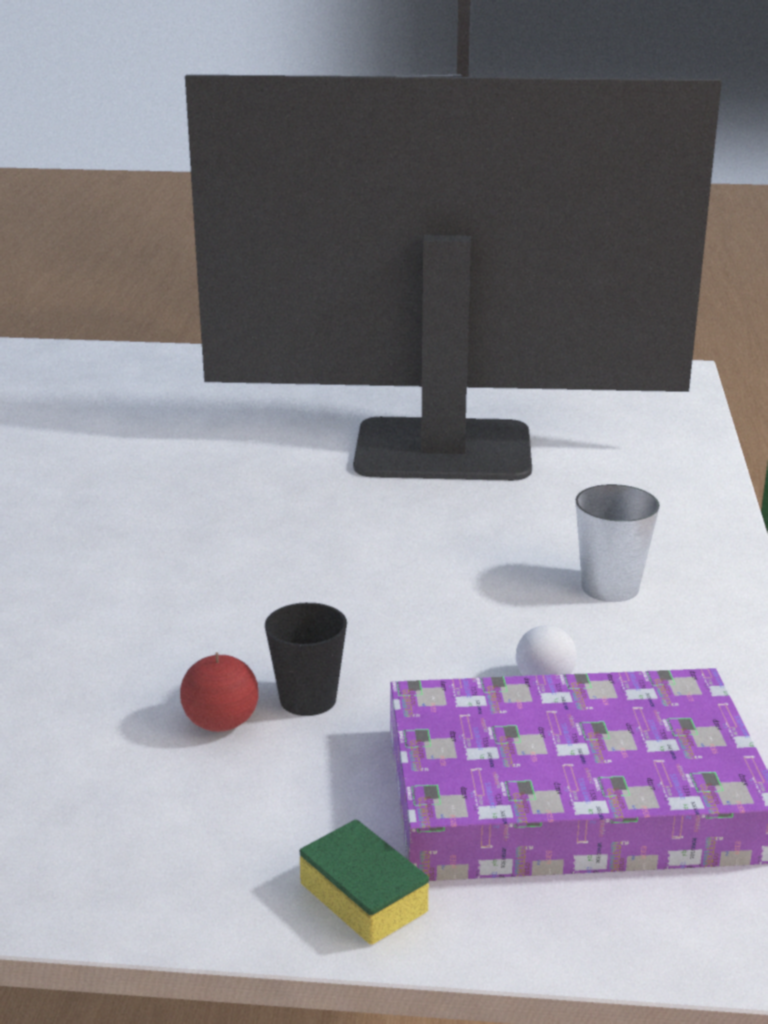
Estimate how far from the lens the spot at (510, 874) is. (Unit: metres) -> 1.09 m.
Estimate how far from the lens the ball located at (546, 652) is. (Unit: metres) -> 1.29 m.
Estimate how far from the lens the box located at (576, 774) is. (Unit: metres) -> 1.12 m.
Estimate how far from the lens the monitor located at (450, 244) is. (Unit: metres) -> 1.64 m.
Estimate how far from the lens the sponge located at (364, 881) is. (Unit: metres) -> 1.04 m.
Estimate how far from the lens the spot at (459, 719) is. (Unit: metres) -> 1.18 m.
